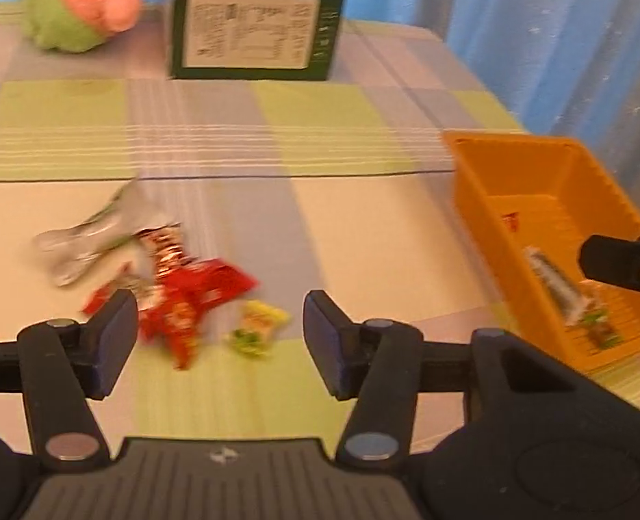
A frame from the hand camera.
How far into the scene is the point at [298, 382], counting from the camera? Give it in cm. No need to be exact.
~35 cm
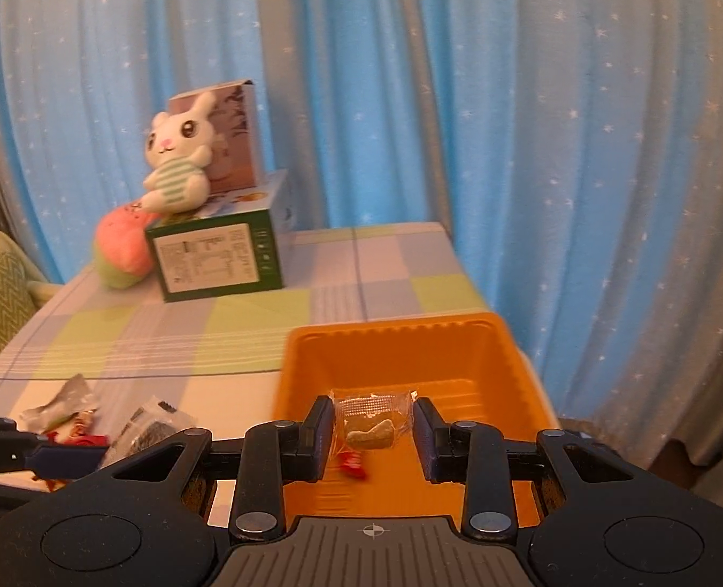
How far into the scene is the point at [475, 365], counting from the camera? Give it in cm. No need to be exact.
~40 cm
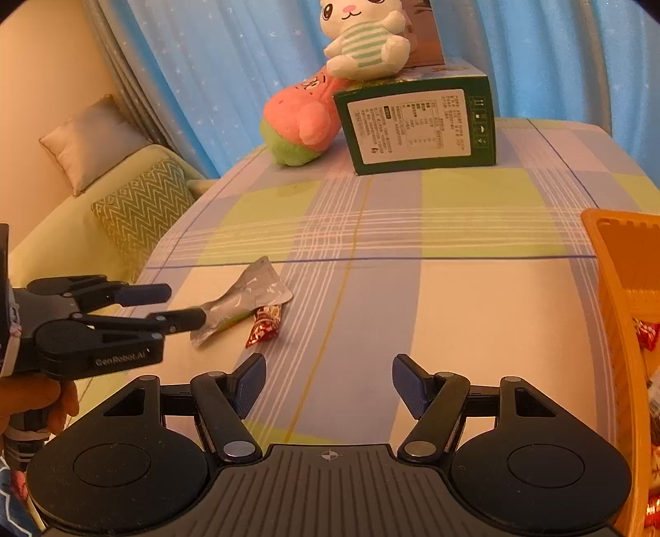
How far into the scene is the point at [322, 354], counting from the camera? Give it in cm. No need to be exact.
~25 cm
